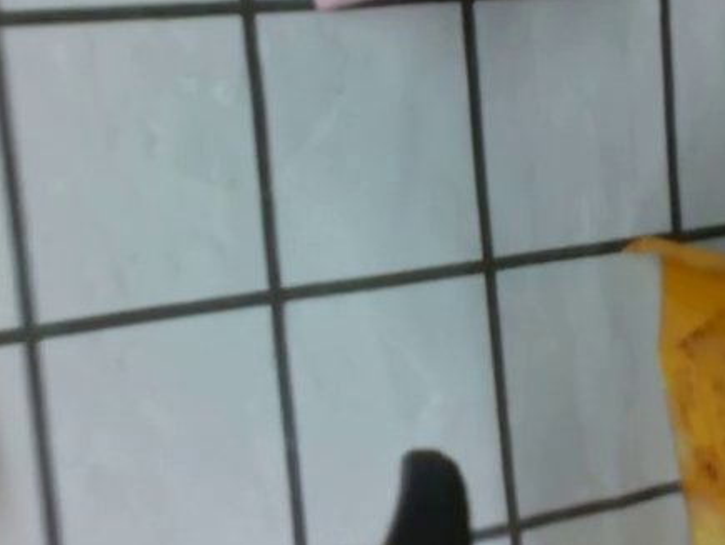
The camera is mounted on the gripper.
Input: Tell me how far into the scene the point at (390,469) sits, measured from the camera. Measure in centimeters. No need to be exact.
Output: I'd estimate 25 cm.
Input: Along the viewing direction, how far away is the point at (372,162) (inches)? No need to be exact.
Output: The camera is 10 in from the point at (372,162).
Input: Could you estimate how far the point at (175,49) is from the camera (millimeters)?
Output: I'd say 225 mm.
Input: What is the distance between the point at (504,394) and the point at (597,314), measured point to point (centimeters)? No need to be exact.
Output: Just about 3 cm.
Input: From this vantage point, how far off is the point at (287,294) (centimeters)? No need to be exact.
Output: It's about 24 cm away.
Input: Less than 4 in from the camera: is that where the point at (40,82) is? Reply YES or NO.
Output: NO
